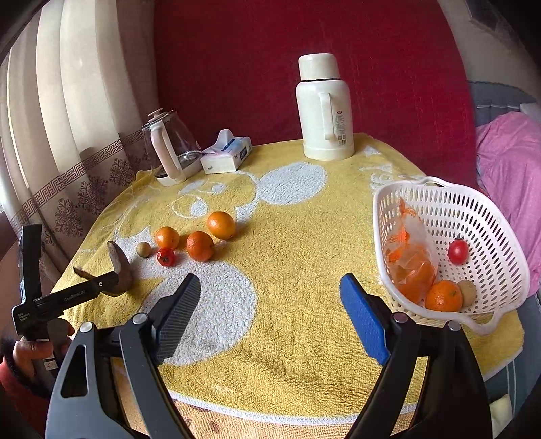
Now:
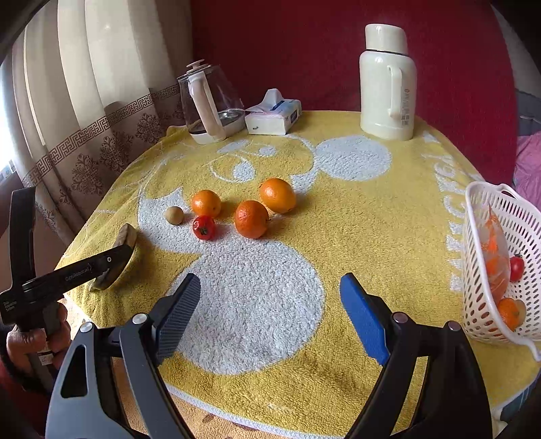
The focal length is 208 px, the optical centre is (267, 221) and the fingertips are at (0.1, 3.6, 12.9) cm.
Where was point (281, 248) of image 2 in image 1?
[224, 266]
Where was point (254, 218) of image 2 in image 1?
[201, 245]
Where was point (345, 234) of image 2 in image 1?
[276, 249]
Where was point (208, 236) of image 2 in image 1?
[169, 263]
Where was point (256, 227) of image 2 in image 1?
[204, 252]
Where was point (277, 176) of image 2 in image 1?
[223, 210]
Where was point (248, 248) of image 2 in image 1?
[199, 269]
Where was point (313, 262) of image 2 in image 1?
[248, 274]
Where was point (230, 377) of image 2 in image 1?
[186, 366]
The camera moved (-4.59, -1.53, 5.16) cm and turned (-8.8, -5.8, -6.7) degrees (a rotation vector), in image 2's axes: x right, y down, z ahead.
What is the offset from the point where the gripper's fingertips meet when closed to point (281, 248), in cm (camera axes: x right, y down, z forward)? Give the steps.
In image 1: (224, 266)
Lens distortion: small
Without the rotation = (224, 266) rotated by (8.8, 5.8, 6.7) degrees = (243, 229)
Disparity in x = 243 − 281 = -38 px
Pixels from centre = 243 − 267 = -24 px
Depth = (focal length × move right − pixels from centre × move ahead) / disparity = (208 × (-4.59) − (-24) × 5.16) / (-38) = (-954.72 − (-123.84)) / (-38) = -830.88 / (-38) = 21.9 cm
Right of the camera = (x − centre x) × depth / focal length = (281 − 267) × 21.9 / 208 = 1.5 cm
Down from the camera = (y − centre y) × depth / focal length = (248 − 221) × 21.9 / 208 = 2.8 cm
Offset = (right, down, depth) − fingertips = (1.5, 2.8, 21.9) − (0.1, 3.6, 12.9) = (1.4, -0.8, 9.0) cm
Between the fingers? no
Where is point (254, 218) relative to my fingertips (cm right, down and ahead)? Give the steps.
In image 1: (201, 245)
Lens distortion: too large to triangulate
Depth by eye ≈ 20.8 cm
Right of the camera = (x − centre x) × depth / focal length = (254 − 267) × 20.8 / 208 = -1.3 cm
Down from the camera = (y − centre y) × depth / focal length = (218 − 221) × 20.8 / 208 = -0.3 cm
Offset = (right, down, depth) − fingertips = (-1.3, -0.3, 20.8) − (0.1, 3.6, 12.9) = (-1.4, -3.9, 7.9) cm
Between the fingers? no
